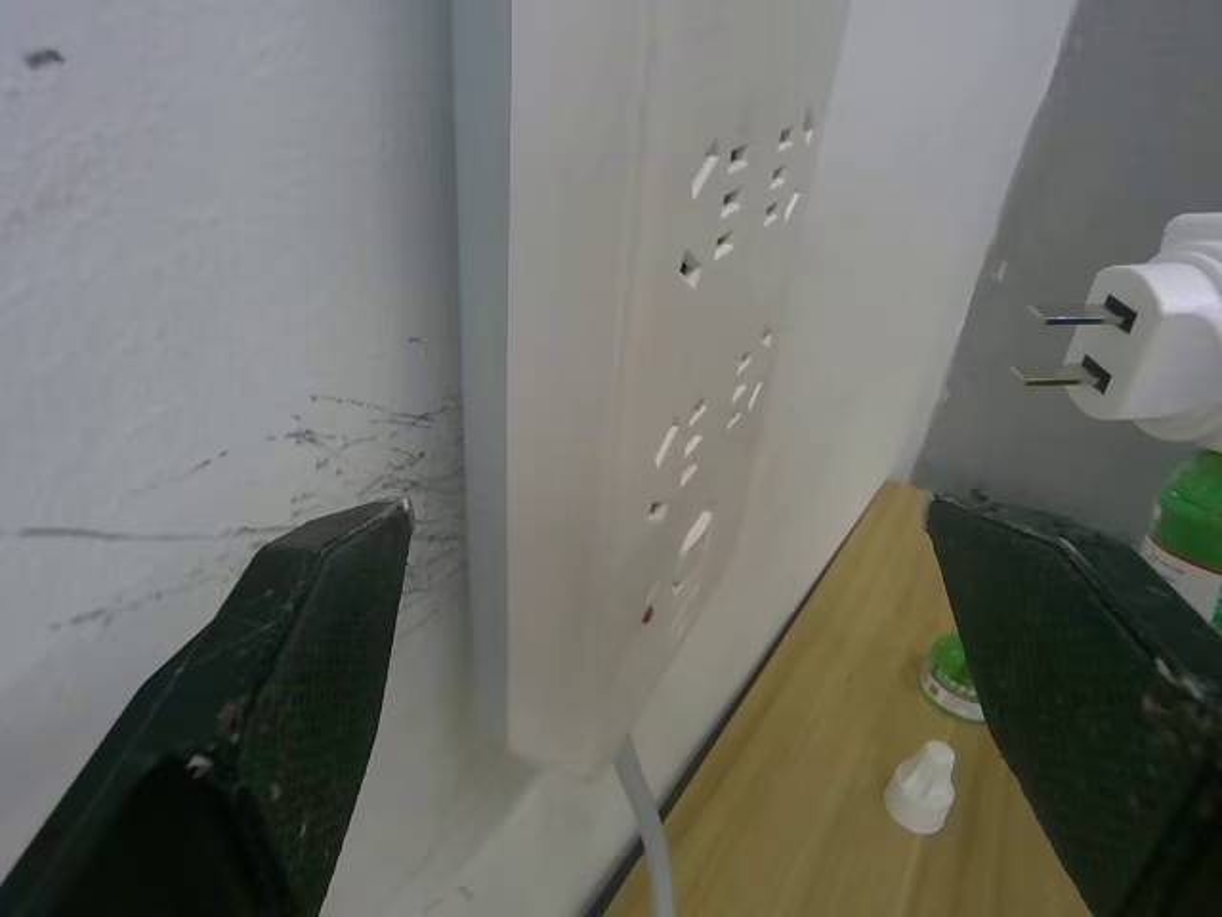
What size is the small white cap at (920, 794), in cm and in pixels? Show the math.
Actual size ≈ 4.1 cm
Opposite edges: (904, 828), (945, 744)
Size in pixels = √((945 - 904)² + (828 - 744)²) = 93 px
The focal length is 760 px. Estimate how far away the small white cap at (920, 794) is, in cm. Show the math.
Distance = focal length × actual size / size in pixels = 760 × 4.1 / 93 = 33.5 cm
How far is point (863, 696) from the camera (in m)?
0.39
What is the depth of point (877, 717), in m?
0.38
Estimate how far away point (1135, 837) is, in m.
0.06
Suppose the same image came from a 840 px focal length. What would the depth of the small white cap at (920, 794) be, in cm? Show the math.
Distance = focal length × actual size / size in pixels = 840 × 4.1 / 93 = 37.0 cm
